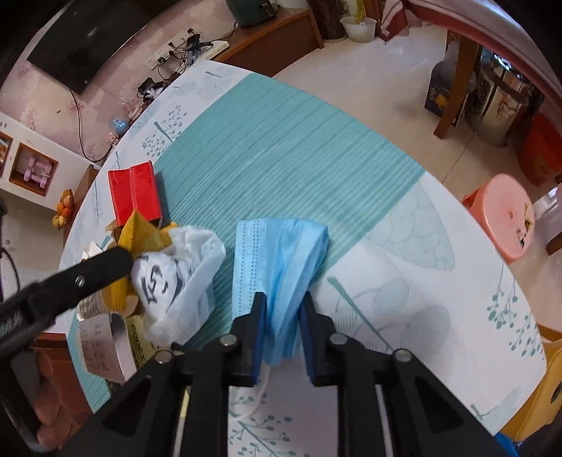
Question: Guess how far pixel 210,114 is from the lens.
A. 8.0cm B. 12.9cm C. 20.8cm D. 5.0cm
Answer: C

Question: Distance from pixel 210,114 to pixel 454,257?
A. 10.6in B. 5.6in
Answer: A

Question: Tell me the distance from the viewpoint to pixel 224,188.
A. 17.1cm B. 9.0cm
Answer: A

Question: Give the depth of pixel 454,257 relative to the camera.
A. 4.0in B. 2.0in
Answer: A

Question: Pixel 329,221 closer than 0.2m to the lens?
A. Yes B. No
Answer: A

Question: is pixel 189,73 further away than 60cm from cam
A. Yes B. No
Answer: B

